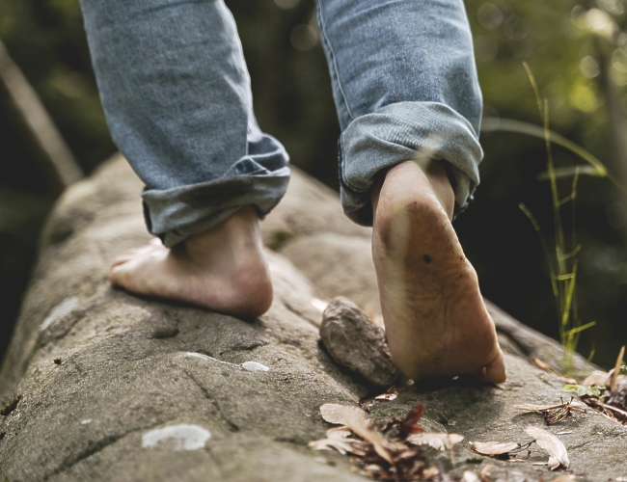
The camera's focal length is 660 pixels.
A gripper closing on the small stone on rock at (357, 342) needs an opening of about 0.06 m.
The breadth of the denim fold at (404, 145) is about 0.13 m.
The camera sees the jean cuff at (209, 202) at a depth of 0.70 m.
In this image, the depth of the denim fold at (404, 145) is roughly 0.60 m.
